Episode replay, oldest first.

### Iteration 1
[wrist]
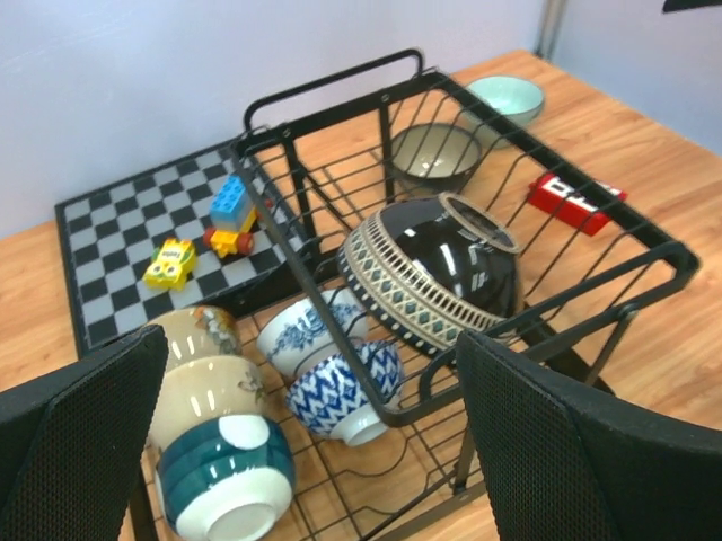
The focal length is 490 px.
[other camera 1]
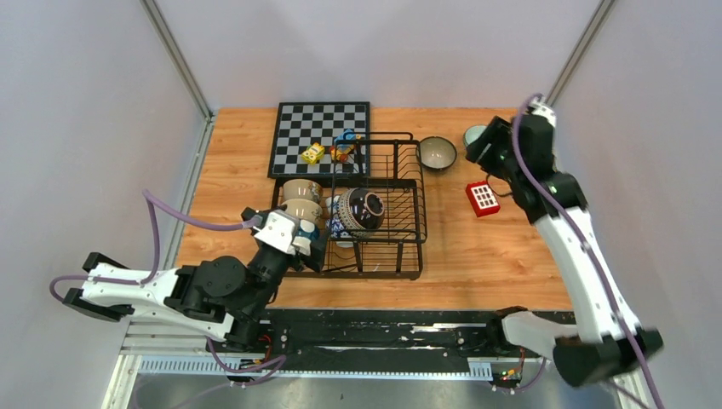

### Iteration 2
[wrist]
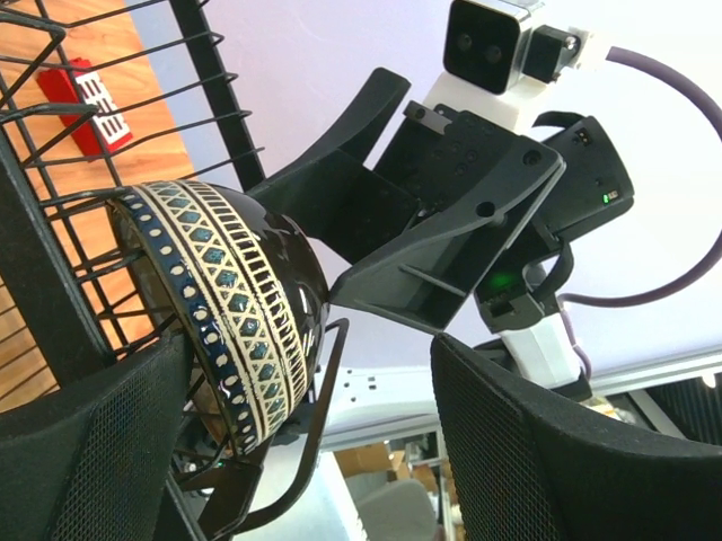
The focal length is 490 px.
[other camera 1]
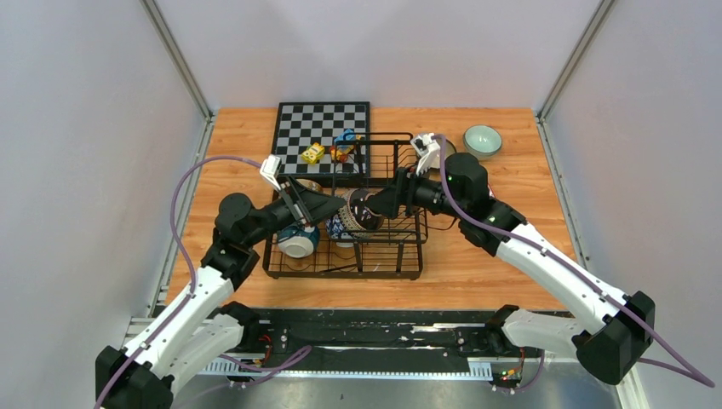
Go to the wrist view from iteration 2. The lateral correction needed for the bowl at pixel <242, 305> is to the left.
